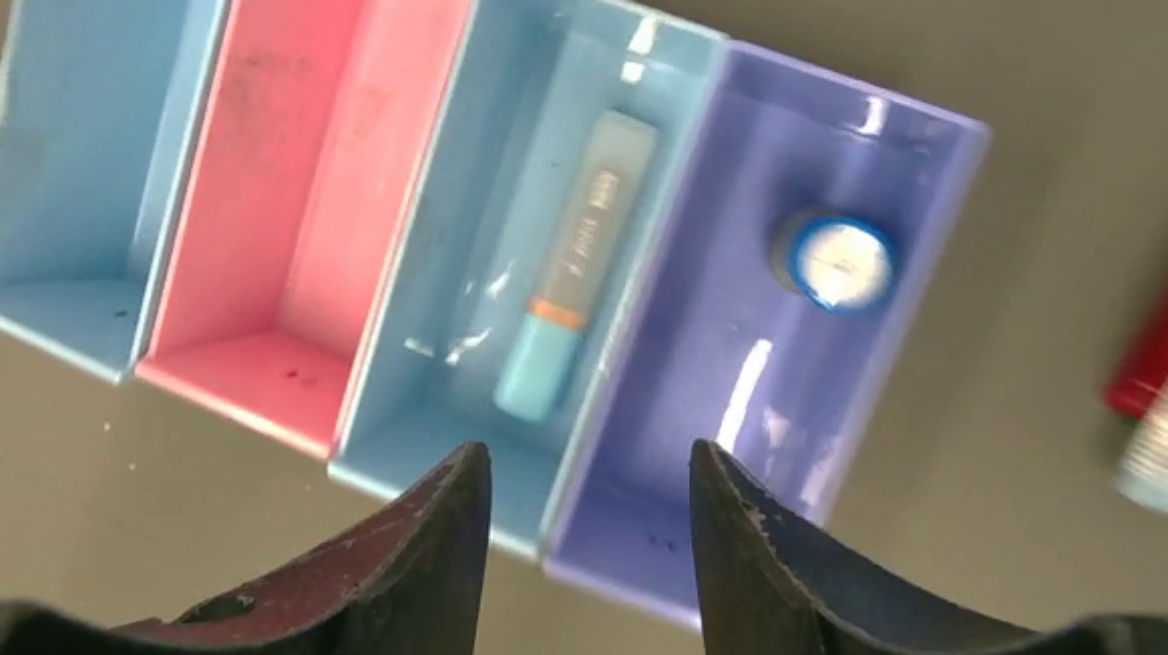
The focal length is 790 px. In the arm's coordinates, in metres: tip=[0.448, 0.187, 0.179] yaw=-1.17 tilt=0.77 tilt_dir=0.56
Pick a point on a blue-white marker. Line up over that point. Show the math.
Blue-white marker: pixel (575, 262)
Spot straight below the gripper: (657, 359)
Gap right in the picture ≈ -0.029 m
Gap up in the picture ≈ 0.037 m
Picture right, in the arm's axes = (cos(yaw), sin(yaw)) = (cos(-1.17), sin(-1.17)) = (0.390, -0.921)
Picture up, in the arm's axes = (-sin(yaw), cos(yaw)) = (0.921, 0.390)
Move = gap right * picture right + gap up * picture up = -0.029 * (0.390, -0.921) + 0.037 * (0.921, 0.390) = (0.023, 0.041) m
Goal = tip + move = (0.448, 0.187) + (0.023, 0.041) = (0.471, 0.228) m
Length of the move = sqrt(0.023^2 + 0.041^2) = 0.047 m
Already lined up (within 0.02 m)? 0.047 >= 0.02, so no
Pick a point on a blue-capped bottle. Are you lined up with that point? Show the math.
Blue-capped bottle: pixel (835, 254)
Spot straight below the gripper: (657, 359)
Gap right in the picture ≈ 0.056 m
Gap up in the picture ≈ 0.040 m
Picture right, in the arm's axes = (cos(yaw), sin(yaw)) = (cos(-1.17), sin(-1.17)) = (0.390, -0.921)
Picture up, in the arm's axes = (-sin(yaw), cos(yaw)) = (0.921, 0.390)
Move = gap right * picture right + gap up * picture up = 0.056 * (0.390, -0.921) + 0.040 * (0.921, 0.390) = (0.059, -0.036) m
Goal = tip + move = (0.448, 0.187) + (0.059, -0.036) = (0.507, 0.151) m
Length of the move = sqrt(0.059^2 + (-0.036)^2) = 0.069 m
Lined up (within 0.02 m)? 0.069 >= 0.02, so no
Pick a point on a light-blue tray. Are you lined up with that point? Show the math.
Light-blue tray: pixel (441, 398)
Spot straight below the gripper: (657, 359)
Gap right in the picture ≈ -0.088 m
Gap up in the picture ≈ -0.019 m
Picture right, in the arm's axes = (cos(yaw), sin(yaw)) = (cos(-1.17), sin(-1.17)) = (0.390, -0.921)
Picture up, in the arm's axes = (-sin(yaw), cos(yaw)) = (0.921, 0.390)
Move = gap right * picture right + gap up * picture up = -0.088 * (0.390, -0.921) + (-0.019) * (0.921, 0.390) = (-0.052, 0.074) m
Goal = tip + move = (0.448, 0.187) + (-0.052, 0.074) = (0.396, 0.261) m
Length of the move = sqrt((-0.052)^2 + 0.074^2) = 0.090 m
Lined up (within 0.02 m)? 0.090 >= 0.02, so no
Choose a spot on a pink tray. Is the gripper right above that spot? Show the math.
Pink tray: pixel (288, 163)
Spot straight below the gripper: (657, 359)
Gap right in the picture ≈ -0.139 m
Gap up in the picture ≈ 0.073 m
Picture right, in the arm's axes = (cos(yaw), sin(yaw)) = (cos(-1.17), sin(-1.17)) = (0.390, -0.921)
Picture up, in the arm's axes = (-sin(yaw), cos(yaw)) = (0.921, 0.390)
Move = gap right * picture right + gap up * picture up = -0.139 * (0.390, -0.921) + 0.073 * (0.921, 0.390) = (0.013, 0.156) m
Goal = tip + move = (0.448, 0.187) + (0.013, 0.156) = (0.461, 0.343) m
Length of the move = sqrt(0.013^2 + 0.156^2) = 0.157 m
Lined up (within 0.02 m)? 0.157 >= 0.02, so no
